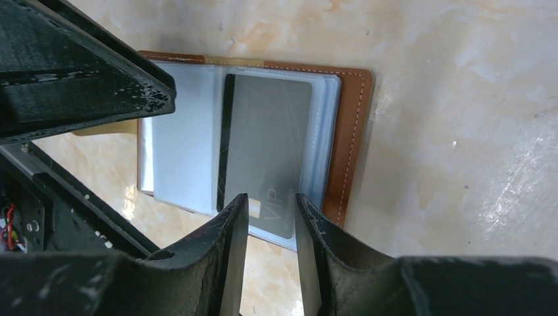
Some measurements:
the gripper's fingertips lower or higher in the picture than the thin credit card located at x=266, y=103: lower
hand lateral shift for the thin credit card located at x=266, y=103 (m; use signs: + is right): -0.003
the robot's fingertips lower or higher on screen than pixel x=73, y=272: higher
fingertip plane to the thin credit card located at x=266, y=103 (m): 0.040
